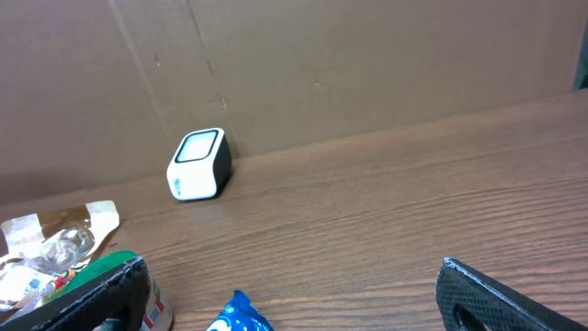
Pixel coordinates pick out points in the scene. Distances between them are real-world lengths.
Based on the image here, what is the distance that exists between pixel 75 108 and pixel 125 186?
19.4 cm

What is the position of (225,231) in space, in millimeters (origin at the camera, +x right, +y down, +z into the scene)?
(-94, 96, 426)

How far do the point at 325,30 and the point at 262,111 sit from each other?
19.6cm

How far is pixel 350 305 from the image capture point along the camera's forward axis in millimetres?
278

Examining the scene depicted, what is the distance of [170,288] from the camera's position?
0.35m

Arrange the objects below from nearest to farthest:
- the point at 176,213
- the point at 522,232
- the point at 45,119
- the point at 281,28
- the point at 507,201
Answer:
1. the point at 522,232
2. the point at 507,201
3. the point at 176,213
4. the point at 281,28
5. the point at 45,119

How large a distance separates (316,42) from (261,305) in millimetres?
447

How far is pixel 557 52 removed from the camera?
53.0 centimetres

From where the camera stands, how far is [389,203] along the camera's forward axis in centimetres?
39.5

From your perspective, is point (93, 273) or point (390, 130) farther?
point (390, 130)

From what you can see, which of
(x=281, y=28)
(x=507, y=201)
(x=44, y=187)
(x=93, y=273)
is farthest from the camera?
(x=44, y=187)

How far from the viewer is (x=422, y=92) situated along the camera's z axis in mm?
574

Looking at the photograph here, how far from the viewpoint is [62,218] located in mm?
481

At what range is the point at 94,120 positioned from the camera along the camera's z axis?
25.31 inches

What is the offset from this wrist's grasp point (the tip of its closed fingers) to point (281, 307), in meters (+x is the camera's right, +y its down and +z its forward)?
(-0.010, 0.107, 0.198)

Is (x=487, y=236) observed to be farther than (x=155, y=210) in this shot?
No

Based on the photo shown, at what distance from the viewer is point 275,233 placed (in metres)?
0.40

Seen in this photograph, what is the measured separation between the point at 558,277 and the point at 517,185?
142 millimetres

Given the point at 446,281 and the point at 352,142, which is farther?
the point at 352,142

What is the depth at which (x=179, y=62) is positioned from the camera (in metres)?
0.58

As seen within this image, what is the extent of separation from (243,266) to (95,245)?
0.26 meters

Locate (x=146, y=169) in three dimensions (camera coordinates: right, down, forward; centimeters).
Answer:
(-33.7, 1.3, 69.0)

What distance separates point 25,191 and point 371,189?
2.769 ft

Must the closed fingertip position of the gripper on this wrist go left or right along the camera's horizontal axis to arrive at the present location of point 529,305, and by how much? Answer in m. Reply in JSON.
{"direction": "right", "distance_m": 0.052}

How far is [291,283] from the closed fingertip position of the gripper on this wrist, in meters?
0.24

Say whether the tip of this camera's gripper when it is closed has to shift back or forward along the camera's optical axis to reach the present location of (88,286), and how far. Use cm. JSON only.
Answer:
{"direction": "back", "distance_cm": 2.3}

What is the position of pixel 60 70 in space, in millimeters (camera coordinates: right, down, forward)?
(-468, -190, 597)
